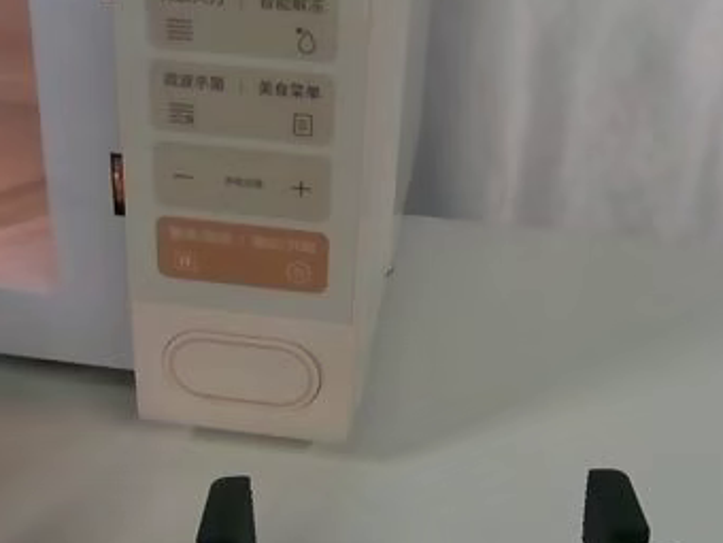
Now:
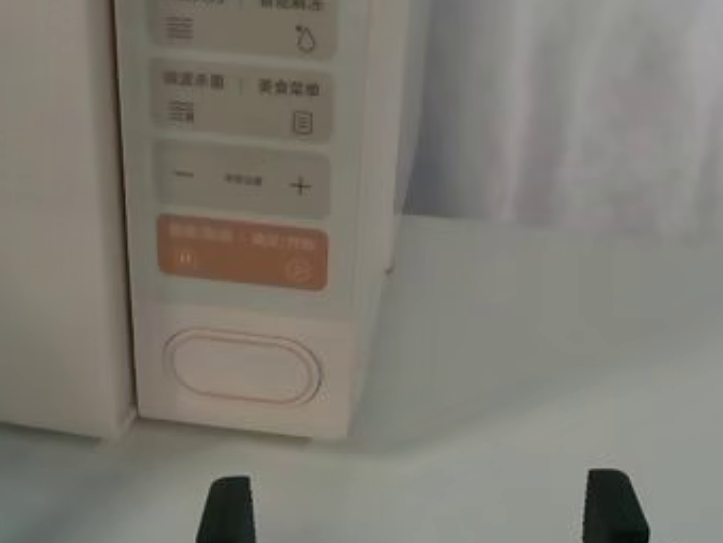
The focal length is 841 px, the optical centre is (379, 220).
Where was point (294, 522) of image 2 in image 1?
[294, 525]
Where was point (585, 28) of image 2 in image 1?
[586, 29]
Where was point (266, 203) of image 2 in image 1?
[267, 205]
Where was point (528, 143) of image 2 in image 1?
[528, 144]
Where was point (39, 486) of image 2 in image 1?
[38, 489]
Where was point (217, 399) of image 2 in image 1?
[218, 401]
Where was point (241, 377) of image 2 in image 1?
[241, 380]
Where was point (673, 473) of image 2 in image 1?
[674, 476]
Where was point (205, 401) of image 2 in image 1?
[205, 404]
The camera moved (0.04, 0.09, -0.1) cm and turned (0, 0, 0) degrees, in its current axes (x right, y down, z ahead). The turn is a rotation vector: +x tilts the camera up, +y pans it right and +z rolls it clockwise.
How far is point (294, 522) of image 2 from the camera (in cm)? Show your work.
In image 1: (294, 525)
Lens distortion: small
Corrected for the turn = (294, 525) rotated by (0, 0, 0) degrees = (294, 525)
Shift in y = 525 - 522 = 3 px, too small to triangulate
Estimated depth ≈ 29.1 cm
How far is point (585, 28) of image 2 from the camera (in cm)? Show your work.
In image 1: (586, 29)
Lens distortion: small
Corrected for the turn = (586, 29) rotated by (0, 0, 0) degrees = (586, 29)
Shift in x = 586 - 585 = 1 px, too small to triangulate
Estimated depth ≈ 56.9 cm
